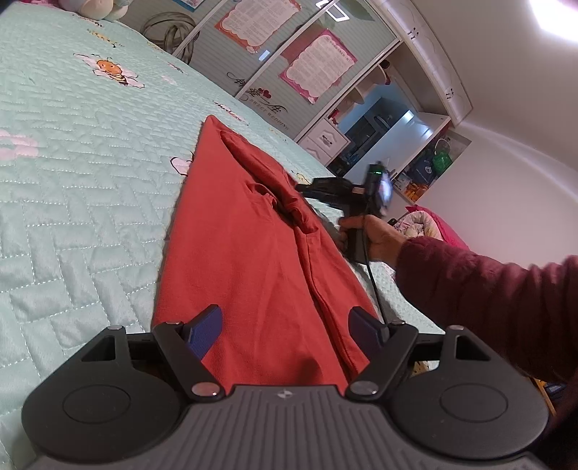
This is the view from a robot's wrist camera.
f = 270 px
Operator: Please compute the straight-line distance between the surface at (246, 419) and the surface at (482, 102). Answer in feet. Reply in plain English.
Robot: Straight-line distance, the surface at (246, 419) to the surface at (482, 102): 11.8 ft.
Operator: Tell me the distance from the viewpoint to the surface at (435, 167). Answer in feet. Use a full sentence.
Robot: The surface at (435, 167) sits 8.7 ft from the camera.
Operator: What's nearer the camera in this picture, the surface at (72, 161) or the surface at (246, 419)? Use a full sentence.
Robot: Between the surface at (72, 161) and the surface at (246, 419), the lens is nearest to the surface at (246, 419).
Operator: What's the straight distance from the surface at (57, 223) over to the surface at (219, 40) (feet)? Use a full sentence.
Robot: Going straight from the surface at (57, 223) to the surface at (219, 40) covers 7.7 ft.
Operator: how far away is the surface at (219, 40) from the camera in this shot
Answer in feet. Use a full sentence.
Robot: The depth of the surface at (219, 40) is 5.5 ft.
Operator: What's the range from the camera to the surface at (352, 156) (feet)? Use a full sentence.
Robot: The surface at (352, 156) sits 11.5 ft from the camera.
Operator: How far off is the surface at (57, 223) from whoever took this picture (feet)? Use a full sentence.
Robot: The distance between the camera and the surface at (57, 223) comes out to 0.3 ft.
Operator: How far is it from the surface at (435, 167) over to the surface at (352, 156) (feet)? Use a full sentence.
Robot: The vector from the surface at (435, 167) to the surface at (352, 156) has a length of 4.0 ft.
